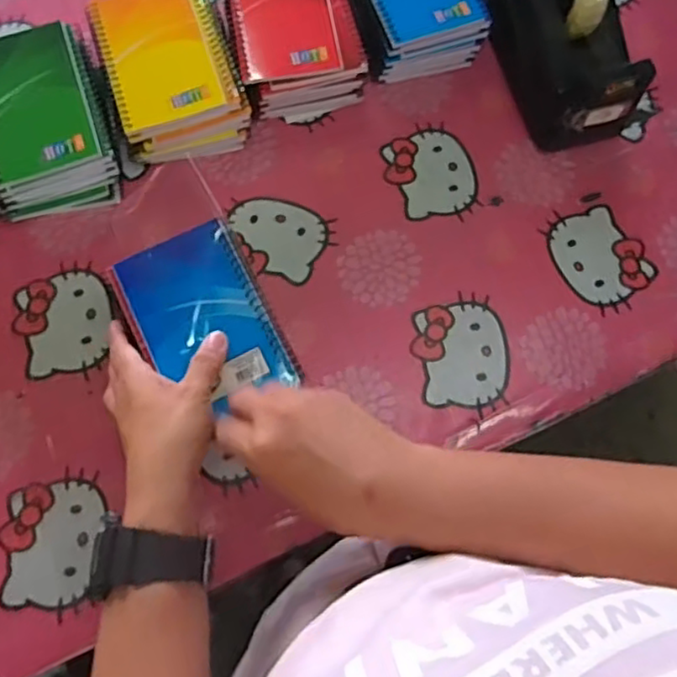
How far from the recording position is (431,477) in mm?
360

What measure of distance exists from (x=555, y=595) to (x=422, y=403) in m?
0.24

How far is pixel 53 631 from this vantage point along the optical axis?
47.2cm

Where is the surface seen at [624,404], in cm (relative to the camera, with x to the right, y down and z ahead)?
(62.9, 12.9, 151.9)

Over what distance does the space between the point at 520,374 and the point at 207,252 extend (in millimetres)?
254

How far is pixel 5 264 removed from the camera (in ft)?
1.67

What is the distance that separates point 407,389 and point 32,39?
405 millimetres

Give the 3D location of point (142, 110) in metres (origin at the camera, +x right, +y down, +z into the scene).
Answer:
(-0.151, -0.177, 0.477)

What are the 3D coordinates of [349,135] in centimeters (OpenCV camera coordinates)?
(1.0, -17.8, 54.8)

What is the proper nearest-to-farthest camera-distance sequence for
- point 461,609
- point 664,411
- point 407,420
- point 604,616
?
1. point 604,616
2. point 461,609
3. point 407,420
4. point 664,411

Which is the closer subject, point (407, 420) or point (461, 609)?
point (461, 609)

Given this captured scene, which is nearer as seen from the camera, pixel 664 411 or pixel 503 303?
pixel 503 303

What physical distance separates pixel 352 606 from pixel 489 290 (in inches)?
10.92

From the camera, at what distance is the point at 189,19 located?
0.49 metres

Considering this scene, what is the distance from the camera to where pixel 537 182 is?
549 millimetres

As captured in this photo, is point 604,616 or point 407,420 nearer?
point 604,616

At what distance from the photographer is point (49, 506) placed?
48.1cm

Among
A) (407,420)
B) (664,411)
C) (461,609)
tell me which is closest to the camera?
(461,609)

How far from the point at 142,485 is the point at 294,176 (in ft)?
0.90

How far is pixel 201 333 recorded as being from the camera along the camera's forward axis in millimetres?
449

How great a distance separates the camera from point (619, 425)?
1.52m

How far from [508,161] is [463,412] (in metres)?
0.22

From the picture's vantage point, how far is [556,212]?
54.4 centimetres
